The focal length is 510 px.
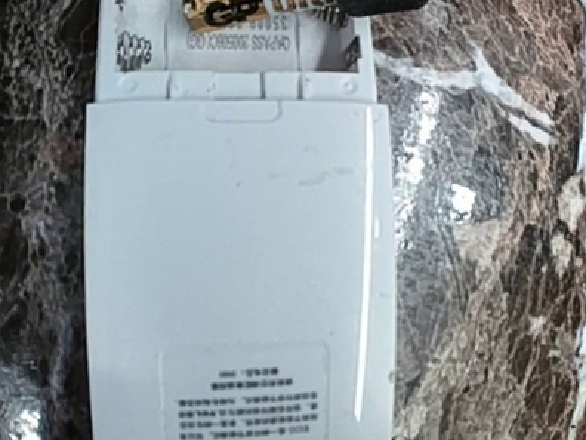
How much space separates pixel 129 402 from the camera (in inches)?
3.11

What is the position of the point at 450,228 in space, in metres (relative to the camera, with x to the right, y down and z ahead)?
(0.037, 0.002, 0.115)

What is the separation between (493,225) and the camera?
11.8 cm

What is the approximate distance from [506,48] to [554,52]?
0.018m

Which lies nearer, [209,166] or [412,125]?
[209,166]

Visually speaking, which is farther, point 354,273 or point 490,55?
point 490,55

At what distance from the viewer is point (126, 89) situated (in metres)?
0.082

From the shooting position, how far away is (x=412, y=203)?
11.3cm

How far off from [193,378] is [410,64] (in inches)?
3.29

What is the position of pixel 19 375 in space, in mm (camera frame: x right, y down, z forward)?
(-55, 32, 90)

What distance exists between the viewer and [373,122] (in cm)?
8.9

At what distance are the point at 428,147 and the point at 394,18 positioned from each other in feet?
0.104

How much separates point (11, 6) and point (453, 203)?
0.358ft

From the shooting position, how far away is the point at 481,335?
11.7 centimetres

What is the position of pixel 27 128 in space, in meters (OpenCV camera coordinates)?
(-0.053, -0.019, 0.091)

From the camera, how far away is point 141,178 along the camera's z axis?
3.17 inches

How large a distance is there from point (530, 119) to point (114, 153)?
10.3 centimetres

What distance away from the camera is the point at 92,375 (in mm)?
78

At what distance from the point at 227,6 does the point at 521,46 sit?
0.083 m

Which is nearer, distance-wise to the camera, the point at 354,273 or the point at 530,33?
the point at 354,273

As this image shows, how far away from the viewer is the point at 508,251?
0.119 m
